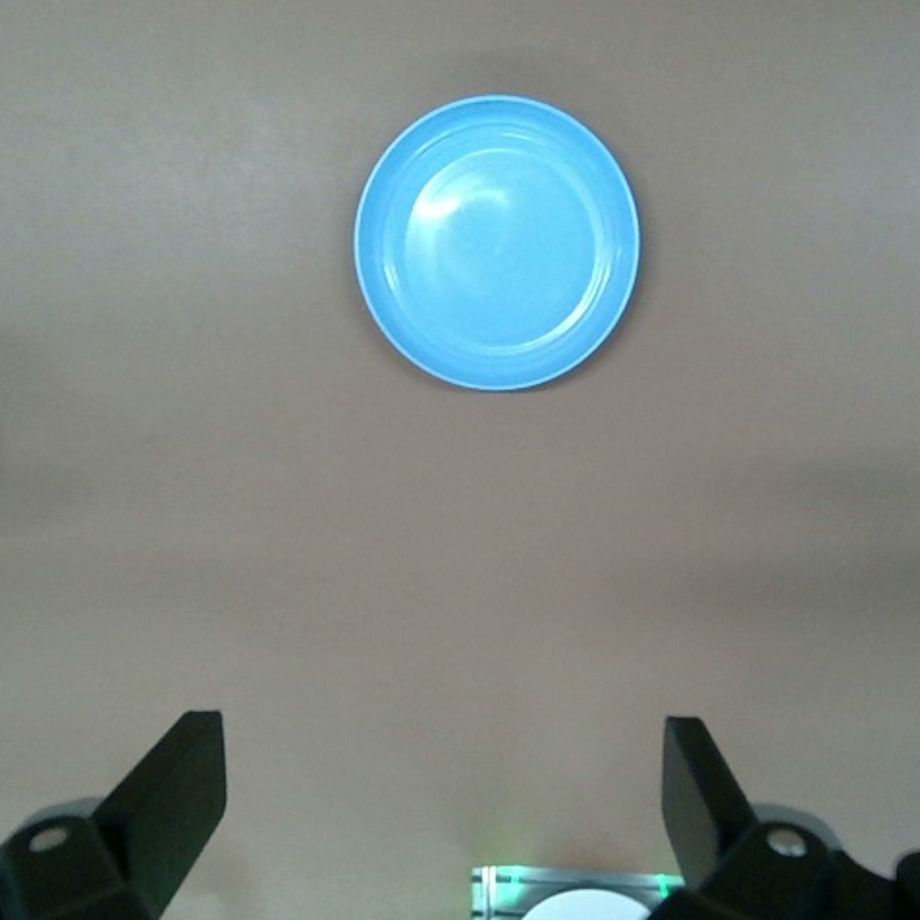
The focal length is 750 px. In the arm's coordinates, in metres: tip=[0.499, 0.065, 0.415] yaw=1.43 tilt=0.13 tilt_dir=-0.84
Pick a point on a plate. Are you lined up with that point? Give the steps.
Plate: pixel (498, 234)
Going straight down, the gripper lands at: (526, 422)
Gap right in the image ≈ -0.019 m
Gap up in the image ≈ 0.137 m
Image right, in the arm's axes = (cos(yaw), sin(yaw)) = (cos(1.43), sin(1.43)) = (0.140, 0.990)
Image up, in the arm's axes = (-sin(yaw), cos(yaw)) = (-0.990, 0.140)
Move = gap right × image right + gap up × image up = -0.019 × (0.140, 0.990) + 0.137 × (-0.990, 0.140) = (-0.138, 0.000) m
Target = tip + move = (0.499, 0.065) + (-0.138, 0.000) = (0.361, 0.065) m
Distance to move = √((-0.138)² + 0.000²) = 0.138 m
Lined up (within 0.02 m)? 0.138 ≥ 0.02, so no
